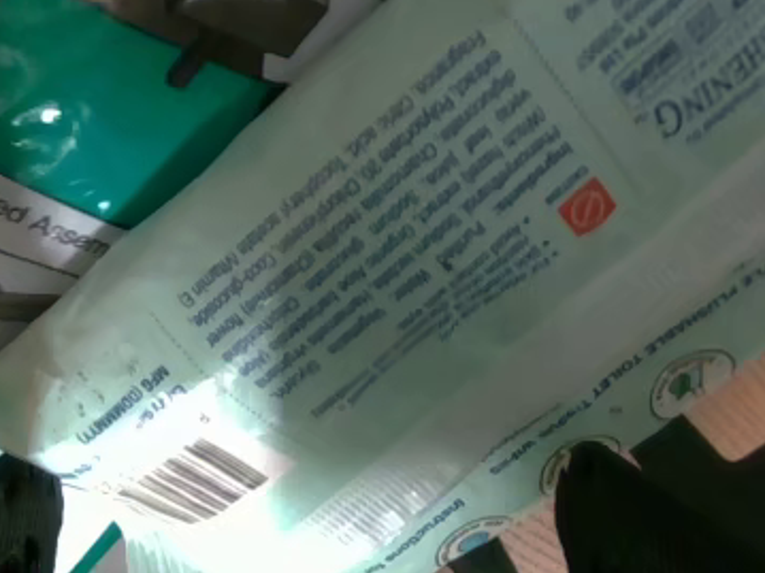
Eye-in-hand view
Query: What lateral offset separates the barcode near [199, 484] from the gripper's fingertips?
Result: 12 millimetres left
